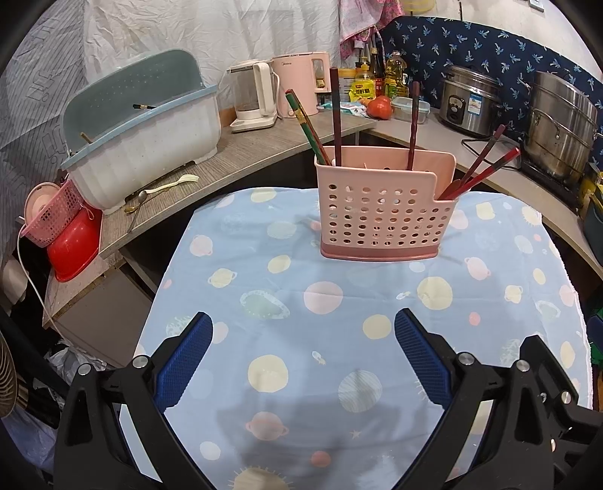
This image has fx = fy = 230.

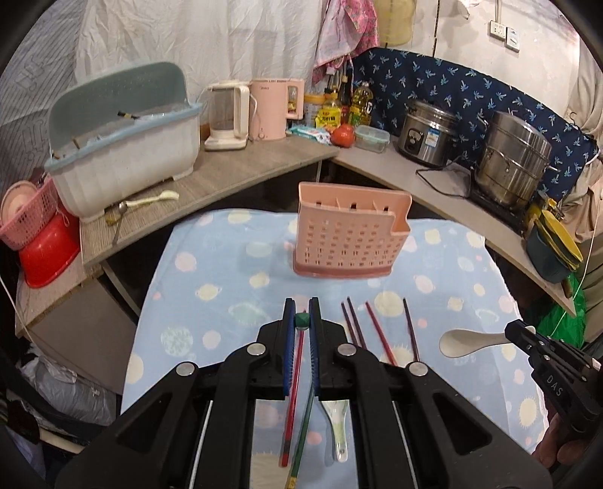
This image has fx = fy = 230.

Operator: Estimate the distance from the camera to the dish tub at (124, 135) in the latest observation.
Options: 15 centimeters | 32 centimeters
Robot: 32 centimeters
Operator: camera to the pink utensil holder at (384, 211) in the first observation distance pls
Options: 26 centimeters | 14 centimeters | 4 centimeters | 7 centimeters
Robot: 26 centimeters
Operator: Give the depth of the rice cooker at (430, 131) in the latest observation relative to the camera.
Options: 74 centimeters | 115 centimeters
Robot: 74 centimeters
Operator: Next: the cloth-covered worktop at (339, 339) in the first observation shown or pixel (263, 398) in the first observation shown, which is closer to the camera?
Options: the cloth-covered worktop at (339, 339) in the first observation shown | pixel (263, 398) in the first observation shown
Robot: pixel (263, 398) in the first observation shown
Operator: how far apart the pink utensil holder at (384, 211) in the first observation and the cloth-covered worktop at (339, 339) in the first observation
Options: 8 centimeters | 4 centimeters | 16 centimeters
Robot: 16 centimeters
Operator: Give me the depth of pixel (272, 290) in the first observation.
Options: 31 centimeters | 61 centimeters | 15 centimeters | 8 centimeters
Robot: 31 centimeters
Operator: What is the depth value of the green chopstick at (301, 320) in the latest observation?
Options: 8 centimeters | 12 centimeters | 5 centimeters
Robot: 12 centimeters
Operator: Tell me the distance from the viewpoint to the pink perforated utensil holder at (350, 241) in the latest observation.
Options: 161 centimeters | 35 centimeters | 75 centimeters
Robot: 35 centimeters
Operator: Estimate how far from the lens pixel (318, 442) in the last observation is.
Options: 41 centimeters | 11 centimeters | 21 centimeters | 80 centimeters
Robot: 21 centimeters
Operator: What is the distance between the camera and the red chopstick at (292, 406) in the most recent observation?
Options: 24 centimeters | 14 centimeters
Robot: 24 centimeters
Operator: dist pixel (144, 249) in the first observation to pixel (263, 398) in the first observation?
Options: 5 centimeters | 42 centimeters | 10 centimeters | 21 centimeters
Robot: 42 centimeters
